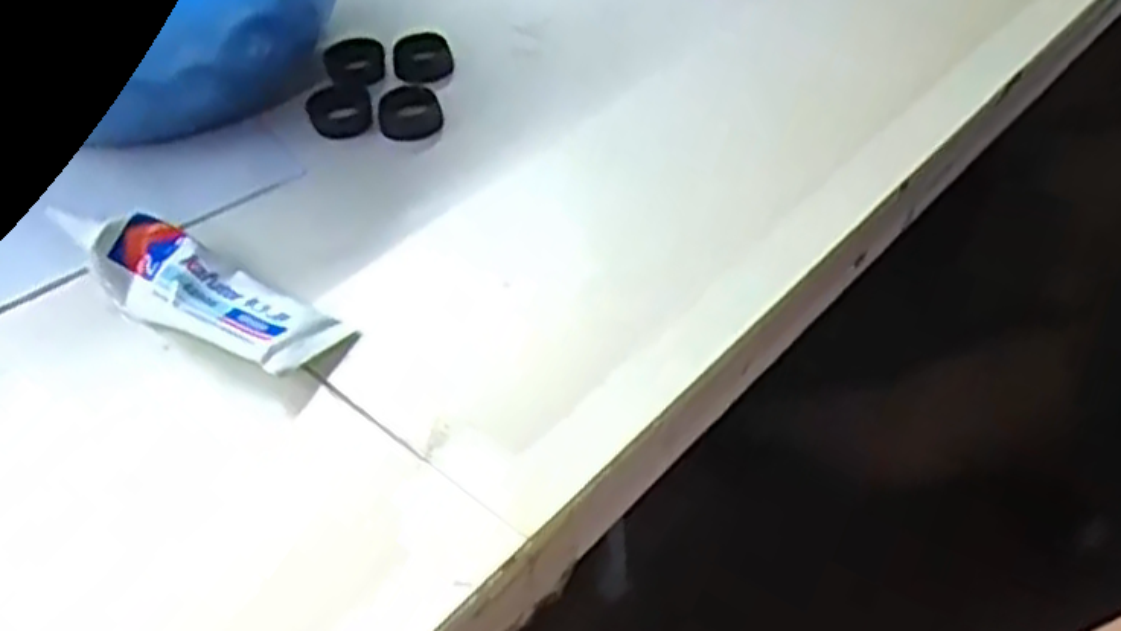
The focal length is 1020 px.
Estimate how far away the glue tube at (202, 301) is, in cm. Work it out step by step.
Endpoints: (47, 209), (311, 361)
Physical size ≈ 11.3 cm
Size in the image = √((311 - 47)² + (361 - 209)²) = 305 px
Depth = focal length × physical size / size in the image = 1020 × 11.3 / 305 = 37.8 cm
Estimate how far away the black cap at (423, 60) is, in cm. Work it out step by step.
Endpoints: (392, 57), (453, 57)
Physical size ≈ 3.0 cm
Size in the image = 453 - 392 = 61 px
Depth = focal length × physical size / size in the image = 1020 × 3.0 / 61 = 50.2 cm
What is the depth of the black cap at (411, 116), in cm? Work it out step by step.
Endpoints: (378, 114), (443, 114)
Physical size ≈ 3.0 cm
Size in the image = 443 - 378 = 65 px
Depth = focal length × physical size / size in the image = 1020 × 3.0 / 65 = 47.1 cm
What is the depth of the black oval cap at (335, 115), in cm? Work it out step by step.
Endpoints: (305, 109), (372, 109)
Physical size ≈ 3.1 cm
Size in the image = 372 - 305 = 67 px
Depth = focal length × physical size / size in the image = 1020 × 3.1 / 67 = 47.2 cm
